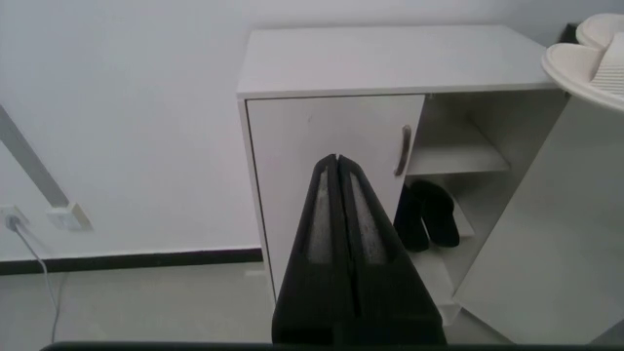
What's the distance between point column 75, row 75 and point column 552, row 214, in centimeters? Number only.

95.6

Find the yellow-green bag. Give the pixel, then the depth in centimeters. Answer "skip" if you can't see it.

skip

